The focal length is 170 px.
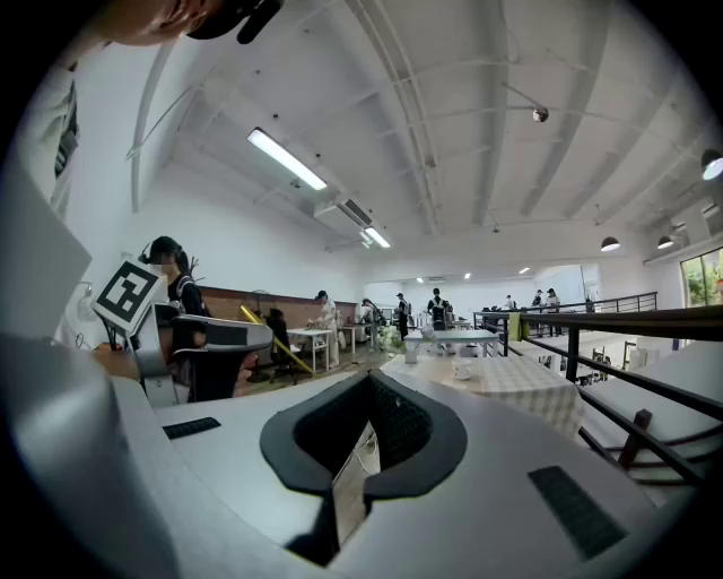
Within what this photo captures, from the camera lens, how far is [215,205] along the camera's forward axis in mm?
1829

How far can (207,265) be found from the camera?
5.852 ft
